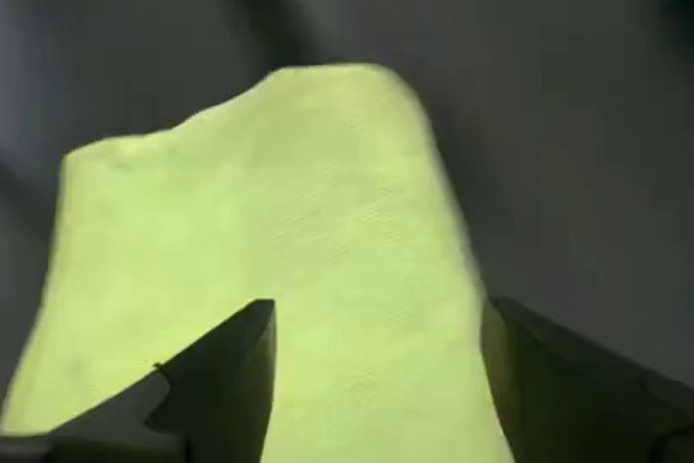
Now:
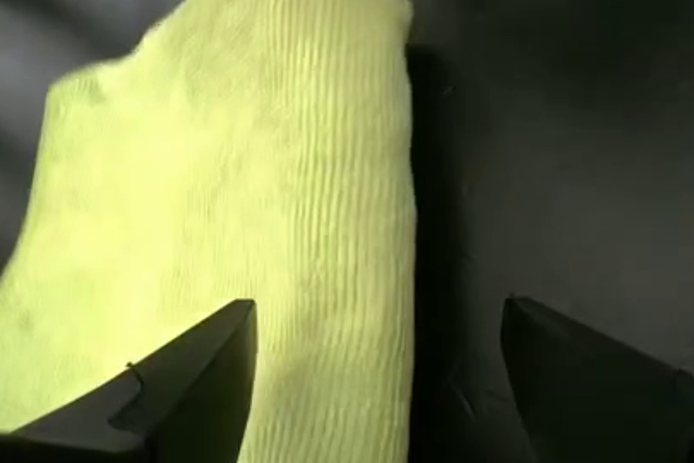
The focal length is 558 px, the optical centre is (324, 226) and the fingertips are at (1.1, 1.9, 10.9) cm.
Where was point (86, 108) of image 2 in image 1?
[116, 174]
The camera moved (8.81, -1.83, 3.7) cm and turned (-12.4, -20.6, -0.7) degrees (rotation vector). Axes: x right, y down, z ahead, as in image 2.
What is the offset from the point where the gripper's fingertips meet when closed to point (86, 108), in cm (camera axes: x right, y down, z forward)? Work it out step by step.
In image 1: (116, 174)
Lens distortion: small
Without the rotation = (116, 174) rotated by (12.4, 20.6, 0.7) degrees = (323, 53)
Shift in x = 323 - 86 = 237 px
Pixels from centre = 323 - 324 = -1 px
Depth = (focal length * move right - pixels from centre * move ahead) / shift = (558 * 8.81 - (-1) * 3.7) / 237 = (4915.98 - (-3.7)) / 237 = 4919.68 / 237 = 20.8 cm
Right of the camera = (x - centre x) * depth / focal length = (86 - 324) * 20.8 / 558 = -8.9 cm
Down from the camera = (y - centre y) * depth / focal length = (108 - 226) * 20.8 / 558 = -4.4 cm
Offset = (right, down, depth) - fingertips = (-8.9, -4.4, 20.8) - (1.1, 1.9, 10.9) = (-10.0, -6.3, 9.9) cm
Is that point where the fingertips would close? no
